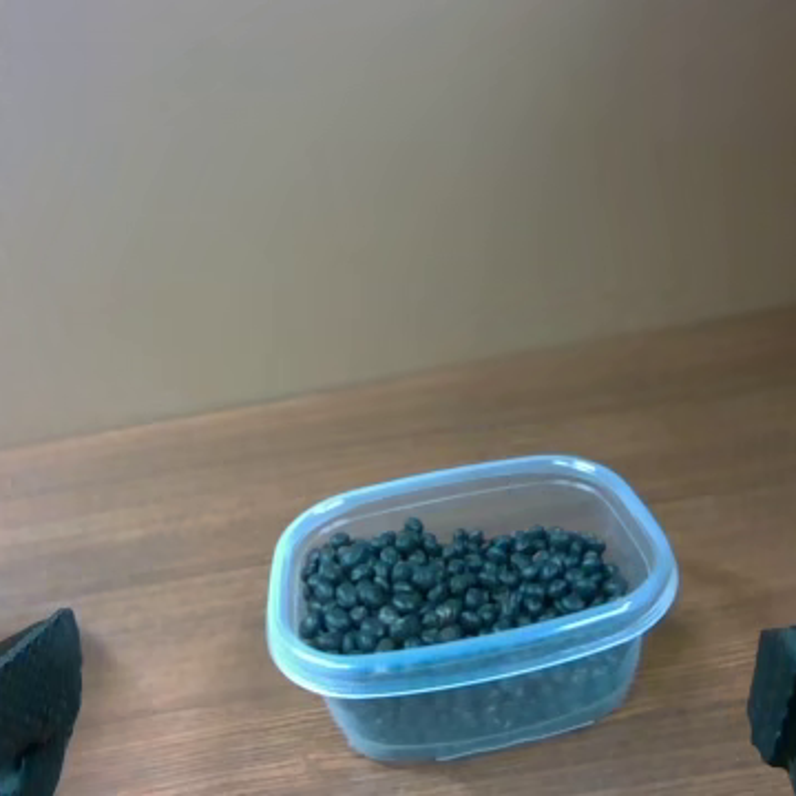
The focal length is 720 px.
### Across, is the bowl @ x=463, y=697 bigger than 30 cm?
No

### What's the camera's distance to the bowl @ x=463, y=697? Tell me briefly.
The bowl @ x=463, y=697 is at a depth of 26.0 cm.

